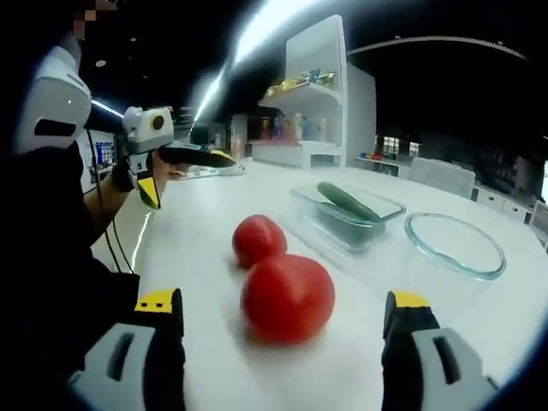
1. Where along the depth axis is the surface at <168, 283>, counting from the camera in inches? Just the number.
6.7
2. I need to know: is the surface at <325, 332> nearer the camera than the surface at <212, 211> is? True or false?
True
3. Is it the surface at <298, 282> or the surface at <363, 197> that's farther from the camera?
surface at <363, 197>
